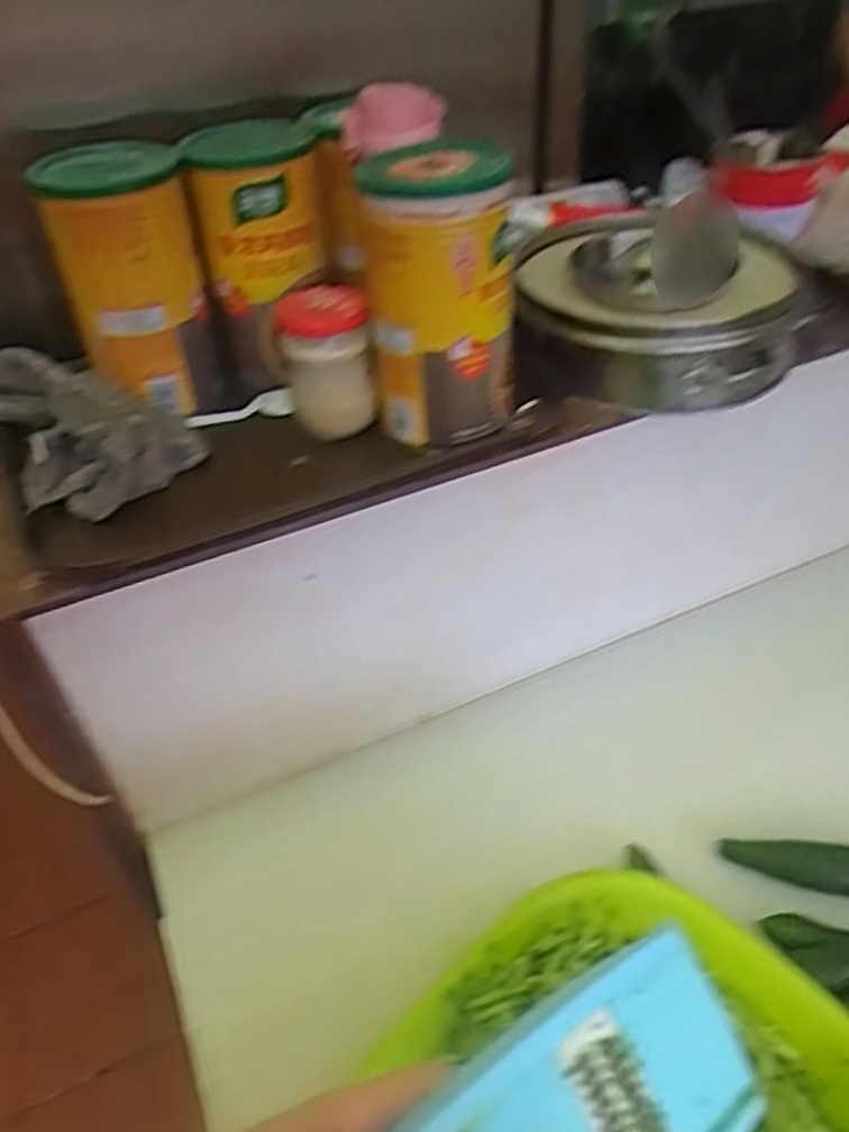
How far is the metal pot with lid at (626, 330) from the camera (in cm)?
66.1
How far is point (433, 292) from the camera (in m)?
0.516
